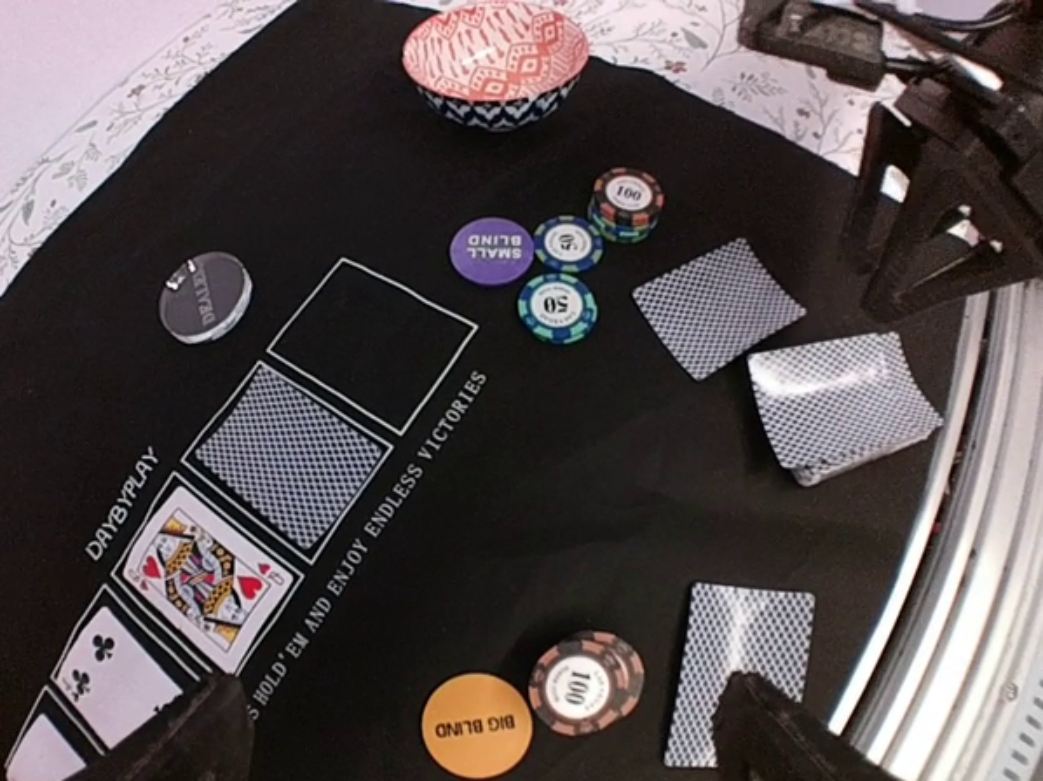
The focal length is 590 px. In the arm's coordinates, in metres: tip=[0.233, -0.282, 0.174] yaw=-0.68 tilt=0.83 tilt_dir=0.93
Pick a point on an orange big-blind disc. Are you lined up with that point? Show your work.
Orange big-blind disc: at (475, 715)
Spot straight below the gripper: (500, 668)
Gap right in the picture ≈ -0.011 m
Gap up in the picture ≈ -0.022 m
Picture right, in the arm's axes = (cos(yaw), sin(yaw)) = (cos(-0.68), sin(-0.68)) = (0.778, -0.629)
Picture up, in the arm's axes = (-sin(yaw), cos(yaw)) = (0.629, 0.778)
Move = gap right * picture right + gap up * picture up = -0.011 * (0.778, -0.629) + (-0.022) * (0.629, 0.778) = (-0.022, -0.010) m
Target = tip + move = (0.233, -0.282) + (-0.022, -0.010) = (0.211, -0.292) m
Length of the move = sqrt((-0.022)^2 + (-0.010)^2) = 0.024 m
Lined up (within 0.02 m)? 0.024 >= 0.02, so no
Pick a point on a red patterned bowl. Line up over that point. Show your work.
Red patterned bowl: at (494, 65)
Spot straight below the gripper: (500, 668)
Gap right in the picture ≈ 0.003 m
Gap up in the picture ≈ 0.378 m
Picture right, in the arm's axes = (cos(yaw), sin(yaw)) = (cos(-0.68), sin(-0.68)) = (0.778, -0.629)
Picture up, in the arm's axes = (-sin(yaw), cos(yaw)) = (0.629, 0.778)
Move = gap right * picture right + gap up * picture up = 0.003 * (0.778, -0.629) + 0.378 * (0.629, 0.778) = (0.240, 0.292) m
Target = tip + move = (0.233, -0.282) + (0.240, 0.292) = (0.473, 0.010) m
Length of the move = sqrt(0.240^2 + 0.292^2) = 0.378 m
Lined up before the move (within 0.02 m)? 0.378 >= 0.02, so no
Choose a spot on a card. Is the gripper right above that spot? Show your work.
Card: at (208, 579)
Spot straight below the gripper: (500, 668)
Gap right in the picture ≈ -0.143 m
Gap up in the picture ≈ 0.035 m
Picture right, in the arm's axes = (cos(yaw), sin(yaw)) = (cos(-0.68), sin(-0.68)) = (0.778, -0.629)
Picture up, in the arm's axes = (-sin(yaw), cos(yaw)) = (0.629, 0.778)
Move = gap right * picture right + gap up * picture up = -0.143 * (0.778, -0.629) + 0.035 * (0.629, 0.778) = (-0.089, 0.117) m
Target = tip + move = (0.233, -0.282) + (-0.089, 0.117) = (0.144, -0.165) m
Length of the move = sqrt((-0.089)^2 + 0.117^2) = 0.147 m
Lined up (within 0.02 m)? 0.147 >= 0.02, so no
